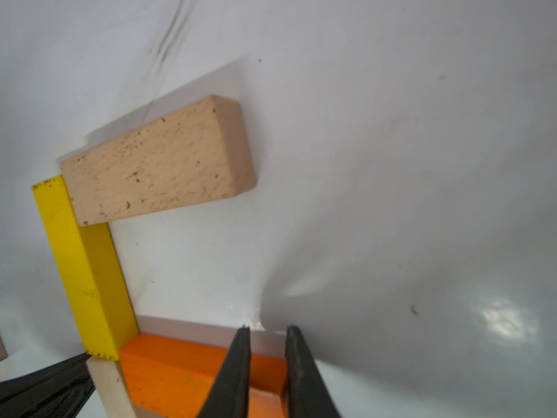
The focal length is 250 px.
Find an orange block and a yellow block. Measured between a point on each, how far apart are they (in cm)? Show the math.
Orange block: pixel (170, 369), depth ≈ 10.8 cm
Yellow block: pixel (82, 246), depth ≈ 11.7 cm
Offset in the image plane ≈ 6.5 cm
Depth offset = 11.7 - 10.8 = 0.9 cm
Straight-line distance = √(offset in the image plane² + depth offset²) = √(6.5² + 0.9²) = 6.6 cm
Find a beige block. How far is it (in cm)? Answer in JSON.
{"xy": [177, 163], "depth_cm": 8.4}
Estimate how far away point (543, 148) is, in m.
0.057
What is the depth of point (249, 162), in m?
0.085
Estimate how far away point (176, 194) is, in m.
0.087
